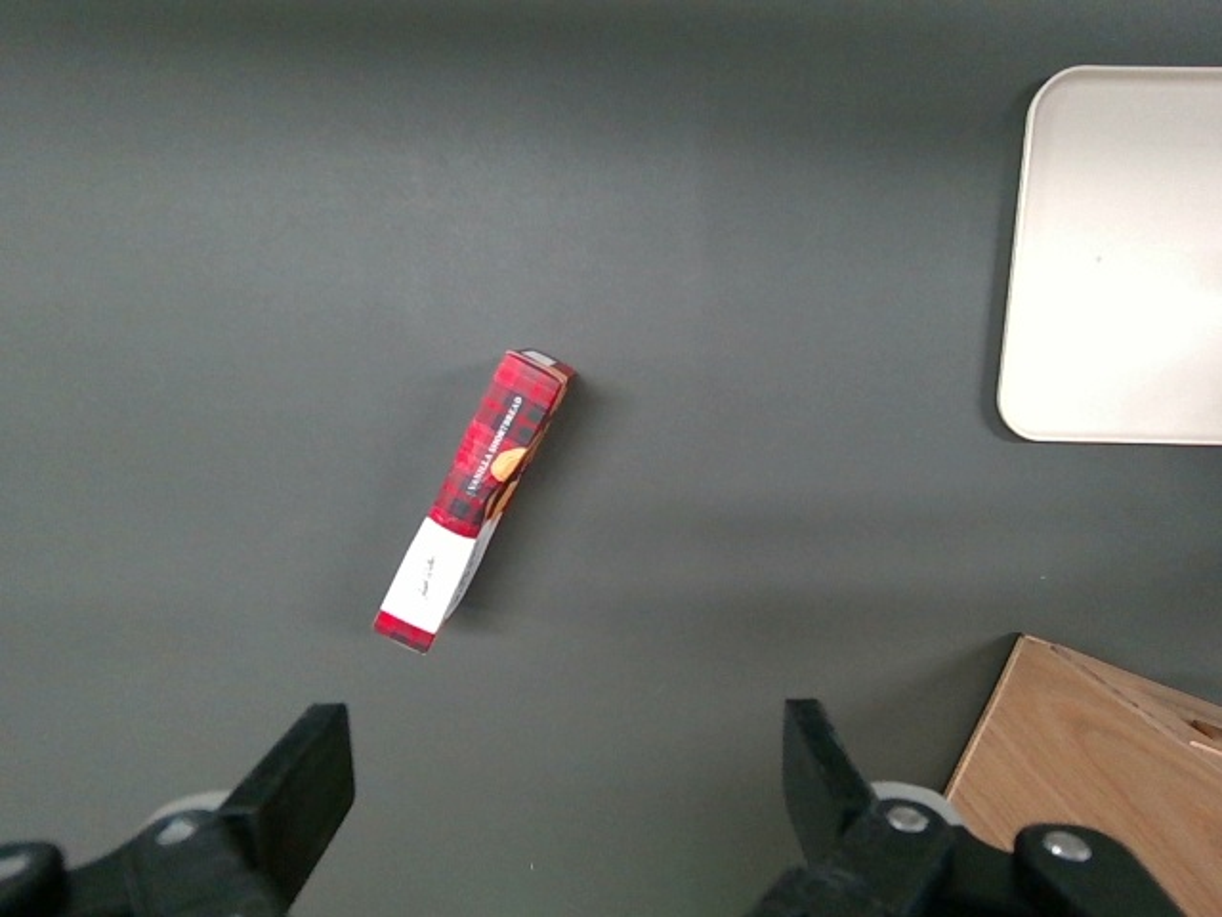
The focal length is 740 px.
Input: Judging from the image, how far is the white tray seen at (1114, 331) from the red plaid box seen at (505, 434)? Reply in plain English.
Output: Around 46.8 centimeters, point to point.
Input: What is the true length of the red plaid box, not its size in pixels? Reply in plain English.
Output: I make the red plaid box about 21.4 centimeters.
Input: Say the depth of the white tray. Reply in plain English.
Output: Somewhere near 56.3 centimeters.
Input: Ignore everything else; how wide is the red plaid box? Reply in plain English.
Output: About 4.3 centimeters, judging by the image.
